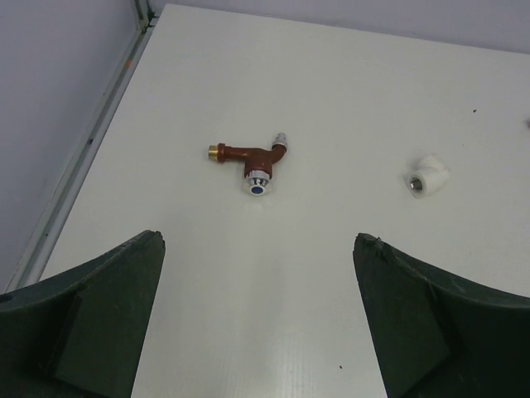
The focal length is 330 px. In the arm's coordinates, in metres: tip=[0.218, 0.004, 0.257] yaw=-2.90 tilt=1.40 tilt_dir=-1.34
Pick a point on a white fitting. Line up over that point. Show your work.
White fitting: at (429, 176)
Spot straight below the gripper: (247, 326)
Offset right in the image: about 0.236 m
Offset up in the image: about 0.183 m
Image right, in the arm's axes = (cos(yaw), sin(yaw)) = (cos(-2.90), sin(-2.90)) = (-0.971, -0.239)
Image up, in the arm's axes = (-sin(yaw), cos(yaw)) = (0.239, -0.971)
Move = offset right * image right + offset up * image up = 0.236 * (-0.971, -0.239) + 0.183 * (0.239, -0.971) = (-0.185, -0.234) m
Target = tip + move = (0.218, 0.004) + (-0.185, -0.234) = (0.033, -0.230) m
Length of the move = sqrt((-0.185)^2 + (-0.234)^2) = 0.298 m
Already lined up (within 0.02 m)? 0.298 >= 0.02, so no
